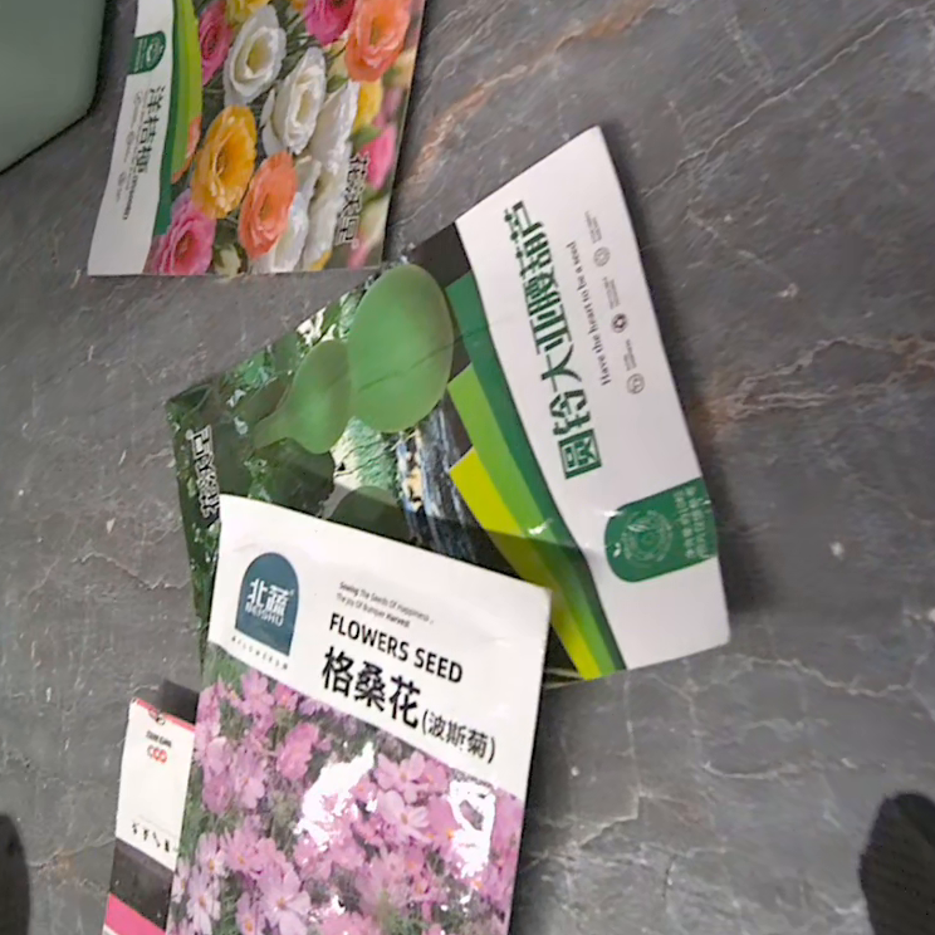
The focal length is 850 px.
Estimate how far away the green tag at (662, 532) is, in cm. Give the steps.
Physical span ≈ 2.4 cm
Edge pixels: (606, 551), (712, 516)
Apparent span = √((712 - 606)² + (551 - 516)²) = 112 px
Depth = focal length · physical span / apparent span = 850 · 2.4 / 112 = 18.2 cm
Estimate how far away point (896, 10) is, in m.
0.170
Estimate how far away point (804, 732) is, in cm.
15.8
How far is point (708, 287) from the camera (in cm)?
18.5
